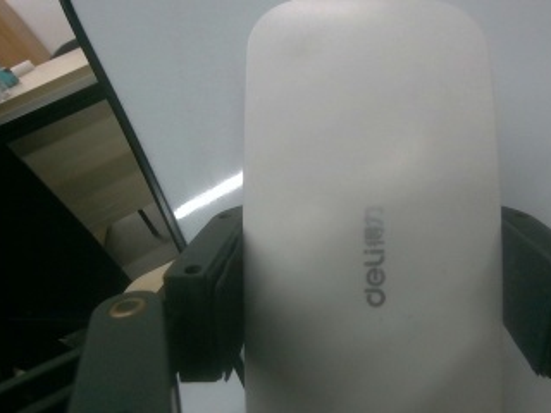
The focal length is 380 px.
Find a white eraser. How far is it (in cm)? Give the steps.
Location: (374, 274)
Edge pixels: (245, 206), (498, 206)
Span in the image = 498 - 245 = 253 px
True span ≈ 6.0 cm
Distance = focal length * true span / span in the image = 380 * 6.0 / 253 = 9.0 cm
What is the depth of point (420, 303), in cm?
8.6
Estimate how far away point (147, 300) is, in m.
0.068
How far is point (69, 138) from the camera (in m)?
1.188
